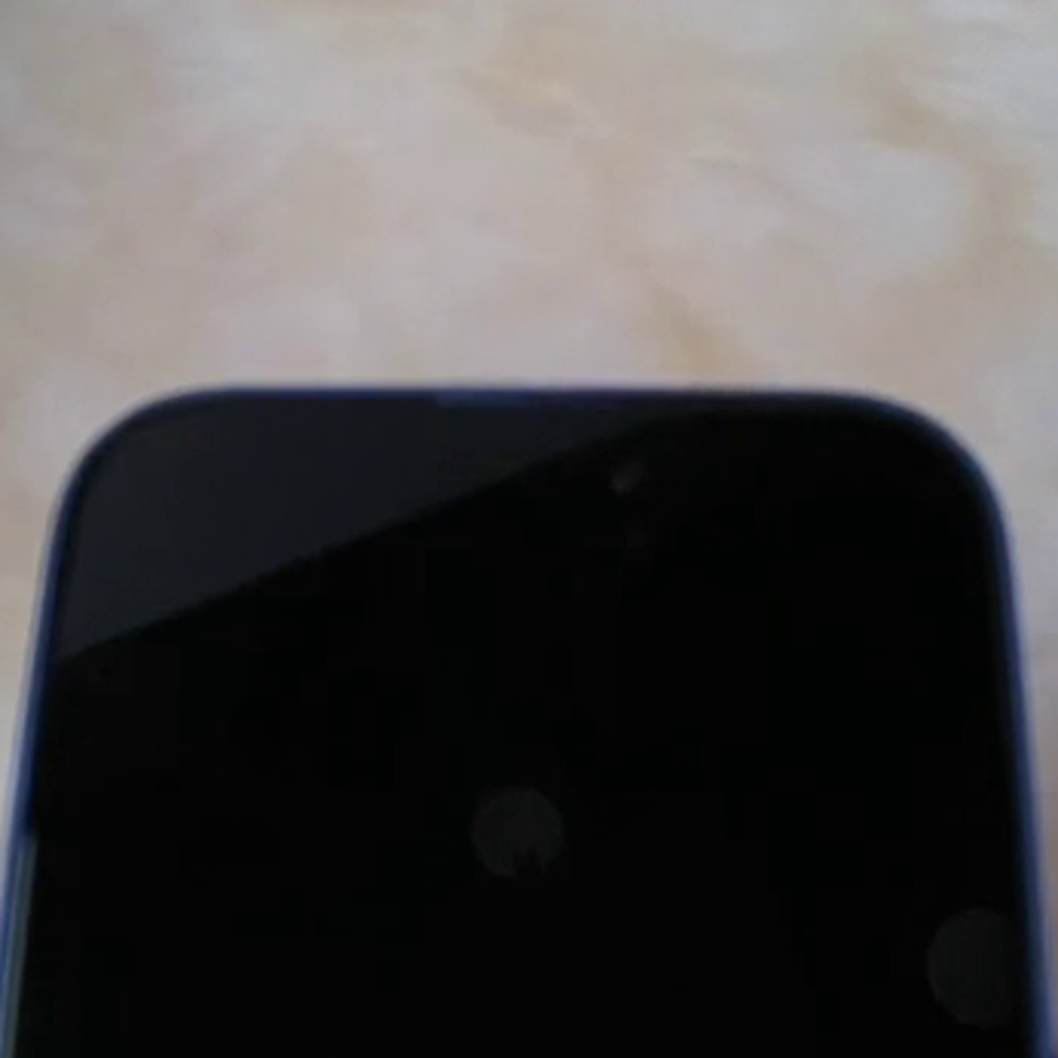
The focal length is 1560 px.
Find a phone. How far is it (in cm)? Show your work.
Location: (524, 958)
Opposite edges: (7, 885), (1035, 885)
Size in pixels = 1035 - 7 = 1028 px
True size: about 6.9 cm
Depth = focal length * true size / size in pixels = 1560 * 6.9 / 1028 = 10.5 cm
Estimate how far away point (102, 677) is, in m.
0.107
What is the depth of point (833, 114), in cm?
22.5
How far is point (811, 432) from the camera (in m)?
0.112
